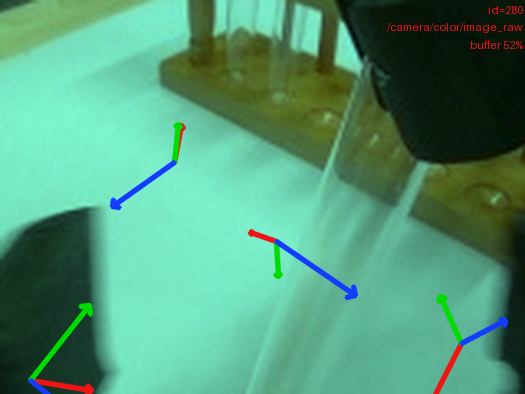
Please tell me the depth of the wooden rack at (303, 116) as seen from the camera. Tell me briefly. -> Depth: 362 mm.
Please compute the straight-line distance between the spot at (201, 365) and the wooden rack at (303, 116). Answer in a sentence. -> It's about 154 mm.
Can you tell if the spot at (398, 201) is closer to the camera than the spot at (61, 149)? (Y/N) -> Y
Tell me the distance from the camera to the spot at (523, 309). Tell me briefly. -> Approximately 90 mm.
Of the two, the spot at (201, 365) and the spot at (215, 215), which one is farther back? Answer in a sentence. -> I'd go with the spot at (215, 215).
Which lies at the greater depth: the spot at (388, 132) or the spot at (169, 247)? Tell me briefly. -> Looks like the spot at (169, 247).
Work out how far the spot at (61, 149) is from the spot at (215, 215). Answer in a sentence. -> I get 93 mm.
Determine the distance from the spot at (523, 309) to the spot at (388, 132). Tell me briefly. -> Straight line: 30 mm.
